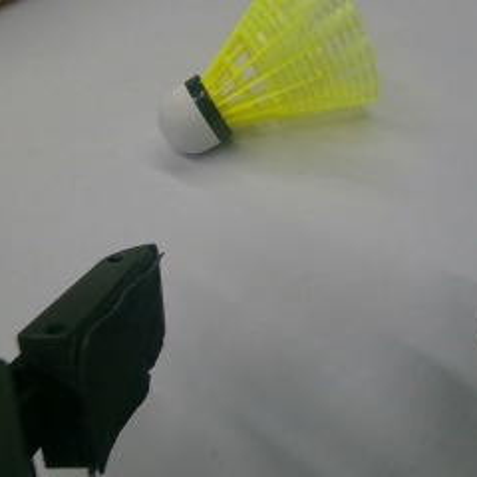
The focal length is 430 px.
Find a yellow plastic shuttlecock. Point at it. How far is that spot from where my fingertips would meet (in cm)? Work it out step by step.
Where the fingertips would meet: at (323, 263), depth ≈ 11.2 cm
Yellow plastic shuttlecock: at (291, 70), depth ≈ 15.3 cm
Forward = object depth − fingertip depth = 15.3 − 11.2 = 4.1 cm
Right of the fingertips ≈ -0.8 cm
Down from the fingertips ≈ -6.6 cm
Distance = √(forward² + right² + down²) = √(4.1² + (-0.8)² + (-6.6)²) = 7.8 cm
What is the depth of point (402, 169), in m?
0.162
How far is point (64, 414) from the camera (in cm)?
6.3
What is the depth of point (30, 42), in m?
0.257
